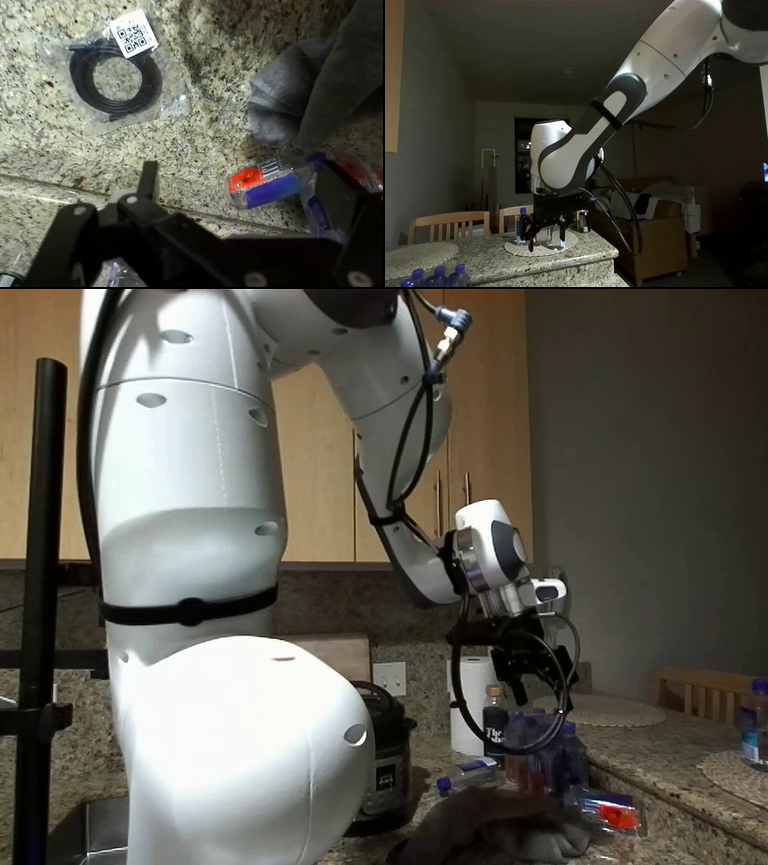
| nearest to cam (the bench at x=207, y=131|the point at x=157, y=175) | the point at x=157, y=175 |
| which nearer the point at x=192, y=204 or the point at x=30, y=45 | the point at x=30, y=45 |
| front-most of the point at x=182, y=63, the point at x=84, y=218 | the point at x=84, y=218 |
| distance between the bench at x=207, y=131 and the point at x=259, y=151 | 10 cm |
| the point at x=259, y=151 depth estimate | 54 cm |
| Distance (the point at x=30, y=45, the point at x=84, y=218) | 43 cm |
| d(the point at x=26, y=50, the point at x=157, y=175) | 41 cm |
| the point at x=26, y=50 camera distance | 44 cm |
